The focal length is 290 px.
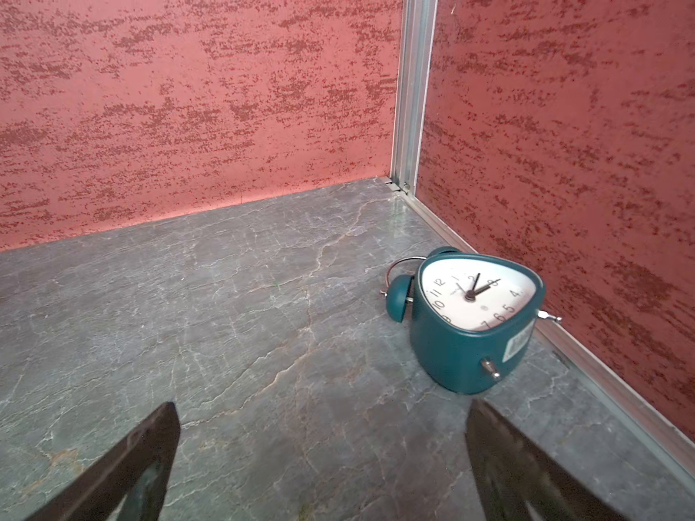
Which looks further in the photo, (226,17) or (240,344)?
(226,17)

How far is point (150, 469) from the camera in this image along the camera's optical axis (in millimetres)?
75

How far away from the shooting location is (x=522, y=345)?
207 mm

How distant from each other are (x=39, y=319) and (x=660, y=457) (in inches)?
19.21

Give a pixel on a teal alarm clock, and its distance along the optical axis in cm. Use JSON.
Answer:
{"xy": [473, 316], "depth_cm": 19.5}

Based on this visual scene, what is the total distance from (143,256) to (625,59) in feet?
1.55

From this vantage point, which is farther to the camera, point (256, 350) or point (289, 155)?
point (289, 155)

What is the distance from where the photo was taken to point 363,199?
415mm

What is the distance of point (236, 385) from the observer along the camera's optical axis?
0.704ft

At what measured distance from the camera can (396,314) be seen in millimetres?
233

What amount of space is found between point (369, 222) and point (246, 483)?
279 mm

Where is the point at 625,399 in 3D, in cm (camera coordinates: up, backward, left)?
(-10.5, -26.7, -22.2)

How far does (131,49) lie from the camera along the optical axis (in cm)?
30.3

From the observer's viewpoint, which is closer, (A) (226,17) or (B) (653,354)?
(B) (653,354)

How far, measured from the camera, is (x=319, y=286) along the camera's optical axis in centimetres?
29.1

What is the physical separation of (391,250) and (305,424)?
194 millimetres

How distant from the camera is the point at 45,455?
17.6 centimetres

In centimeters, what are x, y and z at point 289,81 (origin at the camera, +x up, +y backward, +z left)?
(22.7, -38.3, 8.0)
